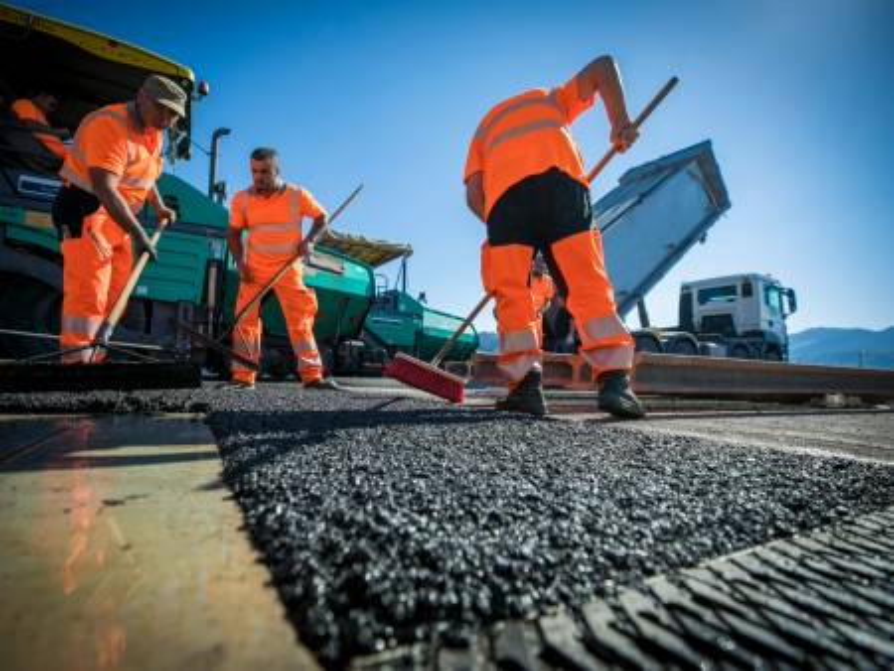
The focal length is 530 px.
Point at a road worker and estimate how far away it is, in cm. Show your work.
Position in the image: (553, 227)
Edges: (537, 92), (545, 409)
Apparent size = sqrt((545 - 537)**2 + (409 - 92)**2) = 317 px
Physical size ~ 126.7 cm
Distance from the camera = focal length * physical size / apparent size = 530 * 126.7 / 317 = 211.8 cm
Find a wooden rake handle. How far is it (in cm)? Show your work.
Position in the image: (281, 270)
Edges: (219, 340), (362, 185)
Apparent size = sqrt((362 - 219)**2 + (340 - 185)**2) = 211 px
Physical size ~ 119.3 cm
Distance from the camera = focal length * physical size / apparent size = 530 * 119.3 / 211 = 299.7 cm
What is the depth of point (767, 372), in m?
3.852
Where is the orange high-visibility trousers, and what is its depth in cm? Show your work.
Position in the image: (579, 302)
Edges: (481, 261), (632, 348)
Apparent size = sqrt((632 - 481)**2 + (348 - 261)**2) = 174 px
Physical size ~ 66.8 cm
Distance from the camera = focal length * physical size / apparent size = 530 * 66.8 / 174 = 203.5 cm
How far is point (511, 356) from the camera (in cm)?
213.4
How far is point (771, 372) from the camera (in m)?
3.877
